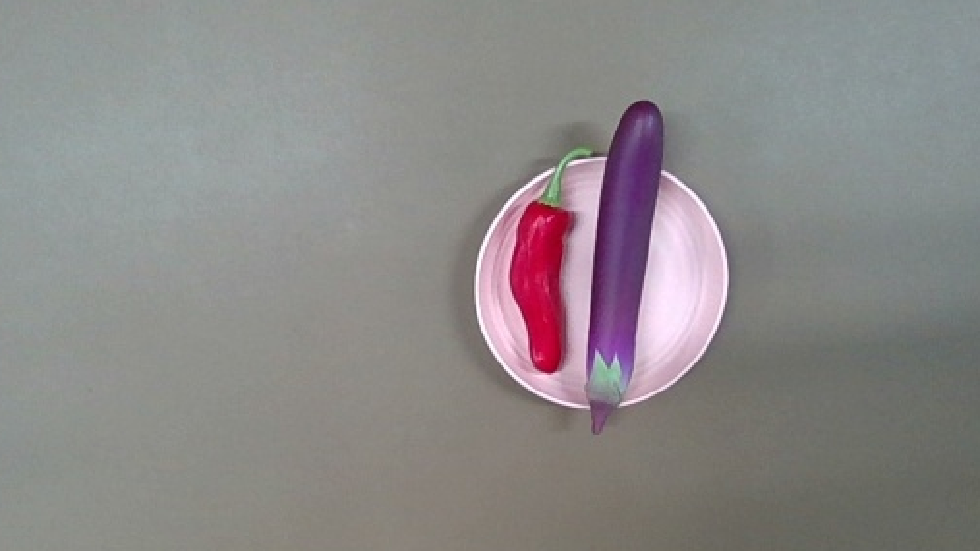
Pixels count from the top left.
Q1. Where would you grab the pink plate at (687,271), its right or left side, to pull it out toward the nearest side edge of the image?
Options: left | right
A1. right

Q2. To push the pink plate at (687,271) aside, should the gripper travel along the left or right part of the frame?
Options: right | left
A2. right

